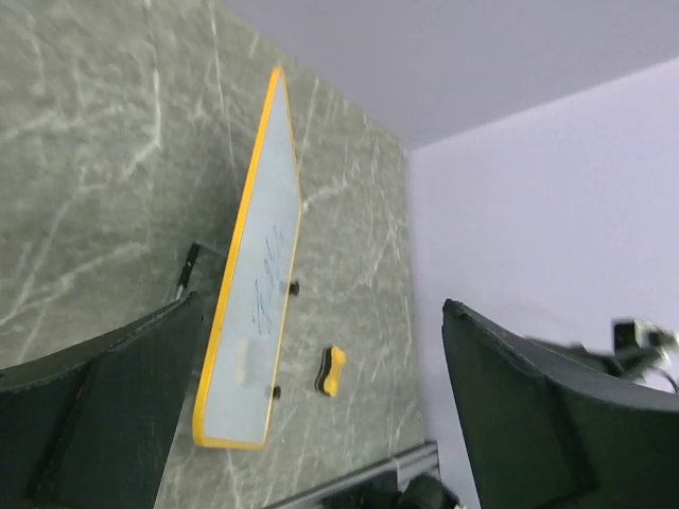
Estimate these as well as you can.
What is the distance between the camera and the point at (x=373, y=245)? Report lengths in centimeters.
=> 85.0 cm.
Please tell me the depth of the point at (x=358, y=303) as seen from the camera. Report lengths in centimeters.
=> 77.0 cm.
170 cm — is the point at (x=534, y=83) closer than that to the camera?
=> Yes.
Which lies at a shorter distance from the camera: the point at (x=313, y=306) or the point at (x=326, y=152)?
=> The point at (x=313, y=306).
hey which is further back, the point at (x=589, y=163) or the point at (x=28, y=416)
=> The point at (x=589, y=163).
I'd like to know the distance between the point at (x=313, y=306) and the point at (x=358, y=303). Report lengths in centimeters.
=> 12.7 cm.
